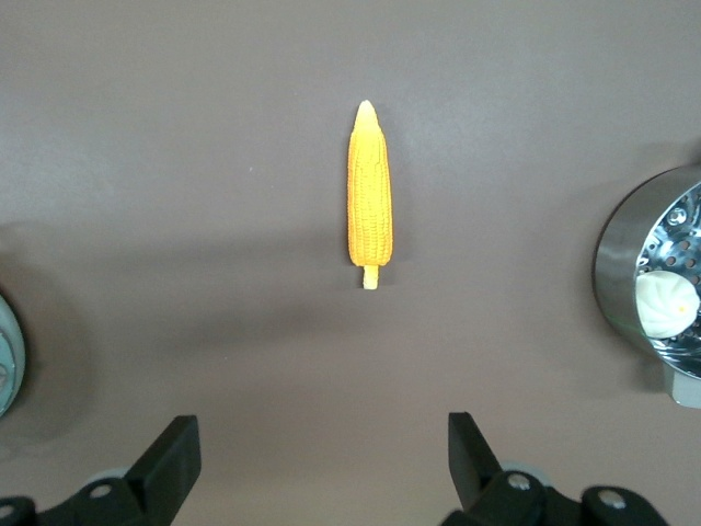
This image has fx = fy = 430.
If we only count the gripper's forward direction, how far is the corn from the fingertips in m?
about 0.309 m
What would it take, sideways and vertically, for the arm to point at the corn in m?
right 0.030 m and up 0.130 m
